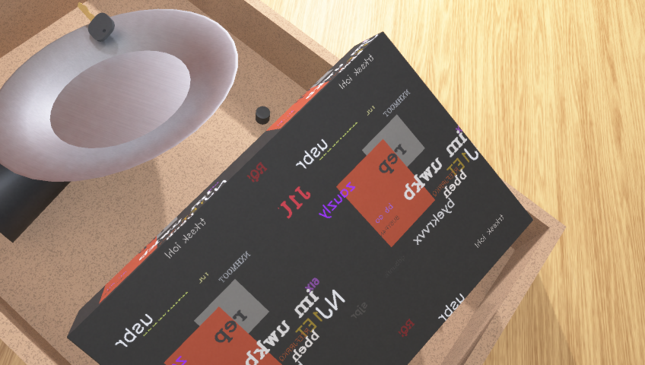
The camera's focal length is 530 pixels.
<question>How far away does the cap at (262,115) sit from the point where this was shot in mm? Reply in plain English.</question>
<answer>About 591 mm from the camera.</answer>
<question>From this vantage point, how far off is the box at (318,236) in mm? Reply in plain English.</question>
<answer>The depth is 368 mm.</answer>
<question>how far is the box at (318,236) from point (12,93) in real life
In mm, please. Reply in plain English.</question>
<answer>Looks like 355 mm.</answer>
